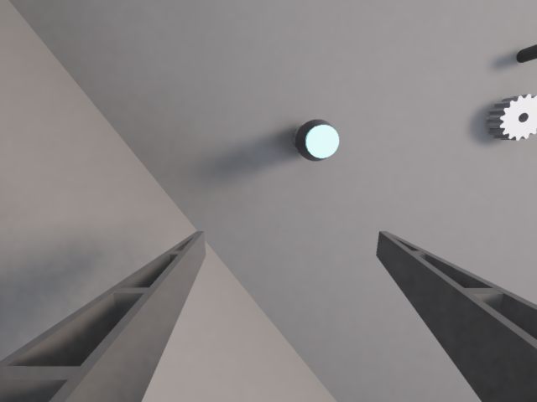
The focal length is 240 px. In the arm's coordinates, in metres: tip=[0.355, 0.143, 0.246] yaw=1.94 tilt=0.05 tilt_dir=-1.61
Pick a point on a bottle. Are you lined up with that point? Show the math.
Bottle: pixel (315, 140)
Going straight down, the gripper lands at: (284, 169)
Offset right in the image ~ 0.027 m
Offset up in the image ~ 0.045 m
Image right, in the arm's axes = (cos(yaw), sin(yaw)) = (cos(1.94), sin(1.94)) = (-0.361, 0.933)
Image up, in the arm's axes = (-sin(yaw), cos(yaw)) = (-0.933, -0.361)
Move = offset right * image right + offset up * image up = 0.027 * (-0.361, 0.933) + 0.045 * (-0.933, -0.361) = (-0.052, 0.009) m
Goal = tip + move = (0.355, 0.143) + (-0.052, 0.009) = (0.303, 0.152) m
Distance to move = sqrt((-0.052)**2 + 0.009**2) = 0.053 m
Lined up (within 0.02 m)? 0.053 >= 0.02, so no
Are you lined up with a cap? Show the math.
Cap: pixel (527, 54)
Going straight down, the gripper lands at: (284, 169)
Offset right in the image ~ 0.297 m
Offset up in the image ~ 0.144 m
Image right, in the arm's axes = (cos(yaw), sin(yaw)) = (cos(1.94), sin(1.94)) = (-0.361, 0.933)
Image up, in the arm's axes = (-sin(yaw), cos(yaw)) = (-0.933, -0.361)
Move = offset right * image right + offset up * image up = 0.297 * (-0.361, 0.933) + 0.144 * (-0.933, -0.361) = (-0.242, 0.225) m
Goal = tip + move = (0.355, 0.143) + (-0.242, 0.225) = (0.113, 0.368) m
Distance to move = sqrt((-0.242)**2 + 0.225**2) = 0.330 m
Lined up (within 0.02 m)? 0.330 >= 0.02, so no
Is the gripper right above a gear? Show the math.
Gear: pixel (513, 118)
Going straight down, the gripper lands at: (284, 169)
Offset right in the image ~ 0.293 m
Offset up in the image ~ 0.069 m
Image right, in the arm's axes = (cos(yaw), sin(yaw)) = (cos(1.94), sin(1.94)) = (-0.361, 0.933)
Image up, in the arm's axes = (-sin(yaw), cos(yaw)) = (-0.933, -0.361)
Move = offset right * image right + offset up * image up = 0.293 * (-0.361, 0.933) + 0.069 * (-0.933, -0.361) = (-0.170, 0.248) m
Goal = tip + move = (0.355, 0.143) + (-0.170, 0.248) = (0.185, 0.391) m
Distance to move = sqrt((-0.170)**2 + 0.248**2) = 0.301 m
Lined up (within 0.02 m)? 0.301 >= 0.02, so no
